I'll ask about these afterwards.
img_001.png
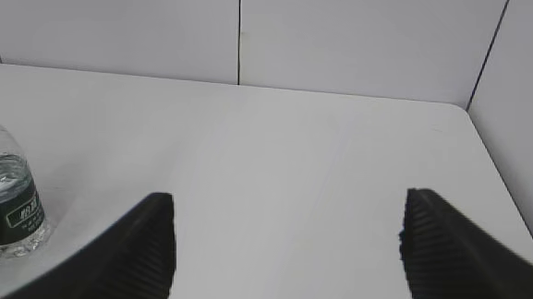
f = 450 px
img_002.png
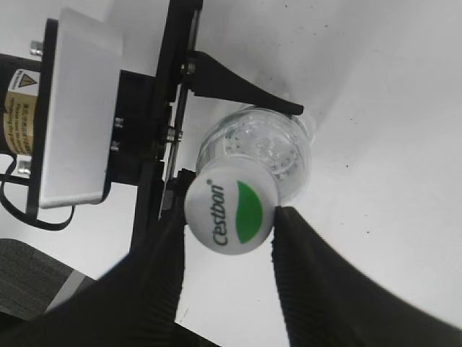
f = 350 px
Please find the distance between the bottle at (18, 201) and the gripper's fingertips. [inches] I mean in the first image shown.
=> 15.4 inches
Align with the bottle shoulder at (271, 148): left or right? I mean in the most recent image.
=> right
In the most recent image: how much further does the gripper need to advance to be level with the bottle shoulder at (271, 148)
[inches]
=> 2.3 inches
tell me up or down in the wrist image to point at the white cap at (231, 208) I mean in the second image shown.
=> up
